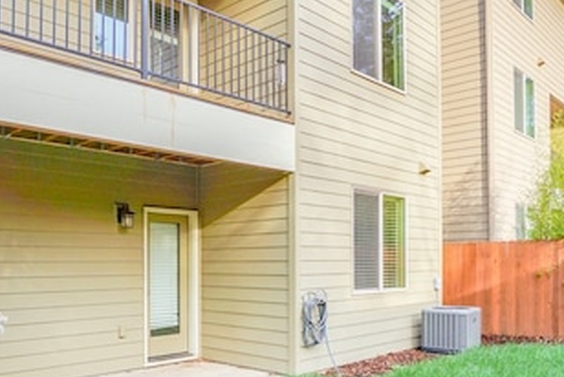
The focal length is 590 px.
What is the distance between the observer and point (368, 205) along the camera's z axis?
25.8 ft

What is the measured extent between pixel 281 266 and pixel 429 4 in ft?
17.2

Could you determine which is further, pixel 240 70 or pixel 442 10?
pixel 442 10

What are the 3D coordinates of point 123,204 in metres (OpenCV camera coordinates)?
(-1.79, 0.19, 6.67)

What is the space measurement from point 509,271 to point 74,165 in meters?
6.70

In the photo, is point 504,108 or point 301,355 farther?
point 504,108

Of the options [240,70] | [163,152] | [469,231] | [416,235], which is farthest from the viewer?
[469,231]

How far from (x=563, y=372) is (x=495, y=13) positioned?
7232mm

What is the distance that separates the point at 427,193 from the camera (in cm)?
901

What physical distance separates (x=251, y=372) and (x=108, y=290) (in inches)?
72.8

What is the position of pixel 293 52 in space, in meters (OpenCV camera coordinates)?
(0.13, -1.50, 6.78)

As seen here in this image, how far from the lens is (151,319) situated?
688cm

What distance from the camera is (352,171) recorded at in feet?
24.7

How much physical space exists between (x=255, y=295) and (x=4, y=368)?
272cm

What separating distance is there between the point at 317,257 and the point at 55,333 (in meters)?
2.95

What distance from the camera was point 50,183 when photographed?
20.0ft

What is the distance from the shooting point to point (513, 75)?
38.7ft

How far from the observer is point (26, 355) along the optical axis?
5725mm

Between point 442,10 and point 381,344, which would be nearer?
point 381,344

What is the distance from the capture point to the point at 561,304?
29.1 ft

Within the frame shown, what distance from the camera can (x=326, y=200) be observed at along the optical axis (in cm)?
706

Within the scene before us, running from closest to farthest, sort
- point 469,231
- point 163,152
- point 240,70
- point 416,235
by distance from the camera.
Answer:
point 163,152
point 240,70
point 416,235
point 469,231

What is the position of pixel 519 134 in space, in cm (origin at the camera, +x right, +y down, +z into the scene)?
(464, -103, 1190)
